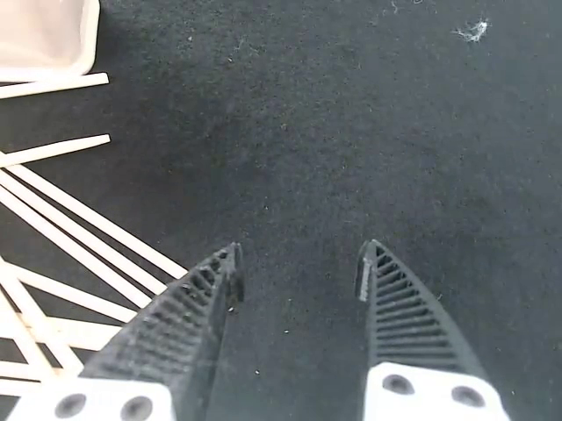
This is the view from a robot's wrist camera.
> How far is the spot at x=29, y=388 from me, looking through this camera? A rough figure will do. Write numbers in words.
Seventeen centimetres
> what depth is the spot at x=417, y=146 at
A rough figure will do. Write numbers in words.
Twenty-four centimetres
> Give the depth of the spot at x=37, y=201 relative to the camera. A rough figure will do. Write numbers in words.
Twenty centimetres
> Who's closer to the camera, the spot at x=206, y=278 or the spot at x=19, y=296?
The spot at x=206, y=278
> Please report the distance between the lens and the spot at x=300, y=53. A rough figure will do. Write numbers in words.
Twenty-five centimetres
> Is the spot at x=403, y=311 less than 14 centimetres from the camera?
Yes
